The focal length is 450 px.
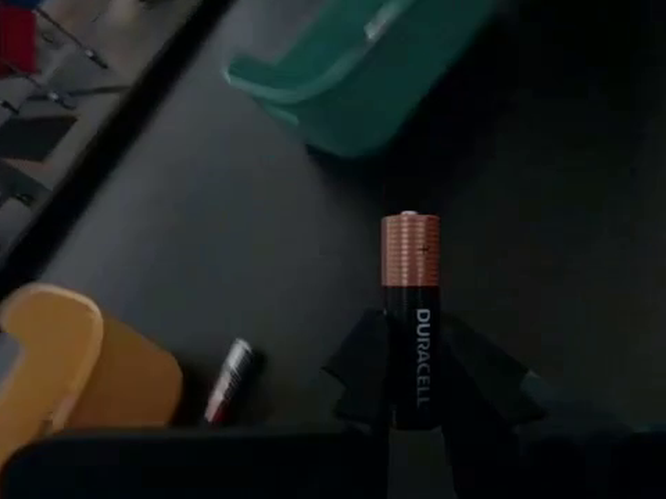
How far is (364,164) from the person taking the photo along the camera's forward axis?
0.831ft

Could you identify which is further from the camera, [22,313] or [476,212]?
[22,313]

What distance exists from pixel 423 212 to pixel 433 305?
0.406 feet

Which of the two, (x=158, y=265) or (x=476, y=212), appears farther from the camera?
(x=158, y=265)

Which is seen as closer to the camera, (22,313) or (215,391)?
(215,391)

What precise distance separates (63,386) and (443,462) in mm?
219

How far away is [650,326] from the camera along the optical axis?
140mm

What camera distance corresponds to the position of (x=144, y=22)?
3.495m

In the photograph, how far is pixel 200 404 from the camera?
0.742 ft

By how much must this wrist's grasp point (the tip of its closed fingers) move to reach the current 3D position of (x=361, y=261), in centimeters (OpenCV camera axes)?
(-0.4, -1.4, 11.1)

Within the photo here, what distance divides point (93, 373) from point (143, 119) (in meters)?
0.334

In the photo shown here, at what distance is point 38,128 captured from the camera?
3416 mm

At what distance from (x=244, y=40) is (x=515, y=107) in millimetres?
295

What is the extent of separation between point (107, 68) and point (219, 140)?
3.626m

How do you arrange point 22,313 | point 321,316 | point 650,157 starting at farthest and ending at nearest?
point 22,313 → point 321,316 → point 650,157

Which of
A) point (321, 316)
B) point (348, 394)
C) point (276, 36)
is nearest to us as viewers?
point (348, 394)

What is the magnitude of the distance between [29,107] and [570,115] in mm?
4551

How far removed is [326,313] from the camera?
0.213 m

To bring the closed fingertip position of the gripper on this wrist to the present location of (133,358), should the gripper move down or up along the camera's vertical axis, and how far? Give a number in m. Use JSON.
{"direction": "down", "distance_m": 0.028}

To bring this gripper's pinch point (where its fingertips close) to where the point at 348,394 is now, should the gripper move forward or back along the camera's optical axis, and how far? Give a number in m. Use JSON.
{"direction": "back", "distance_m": 0.043}

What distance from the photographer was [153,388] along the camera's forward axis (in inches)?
8.29

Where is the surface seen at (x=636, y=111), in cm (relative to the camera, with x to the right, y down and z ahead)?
(12.9, -5.9, 18.2)

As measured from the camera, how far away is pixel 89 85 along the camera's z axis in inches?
132.82

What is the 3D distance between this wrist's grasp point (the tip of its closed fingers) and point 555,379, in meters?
0.074

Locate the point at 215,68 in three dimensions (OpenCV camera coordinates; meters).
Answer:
(-0.108, -0.168, 0.427)

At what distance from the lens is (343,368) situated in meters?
0.075

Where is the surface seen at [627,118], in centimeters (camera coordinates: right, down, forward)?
(12.6, -5.6, 18.2)
